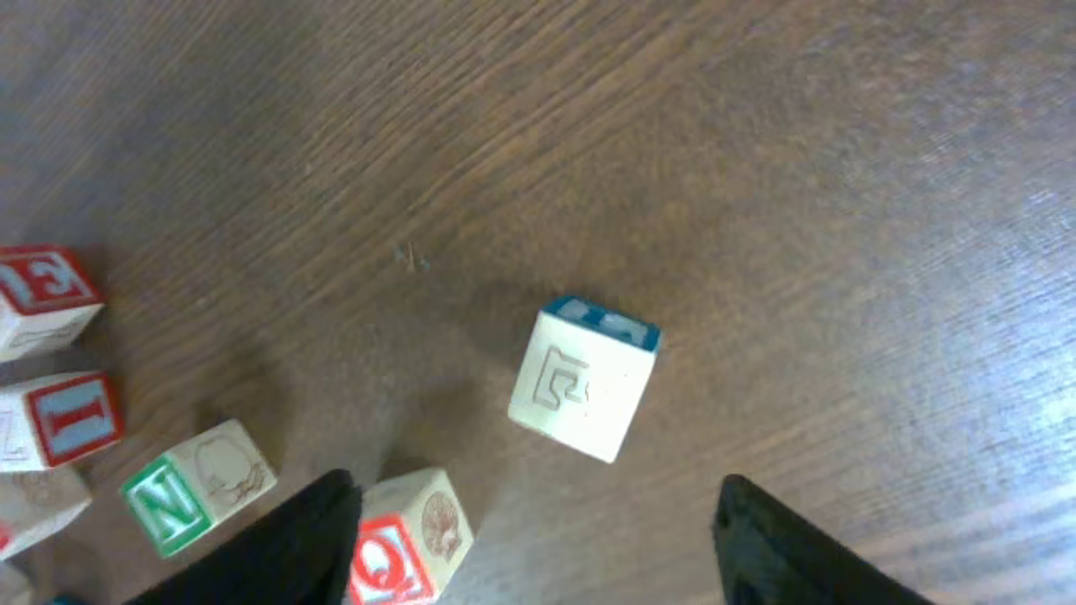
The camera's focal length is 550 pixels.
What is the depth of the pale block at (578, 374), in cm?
13.9
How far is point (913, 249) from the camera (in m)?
0.14
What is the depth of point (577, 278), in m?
0.16
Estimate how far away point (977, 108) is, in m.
0.13
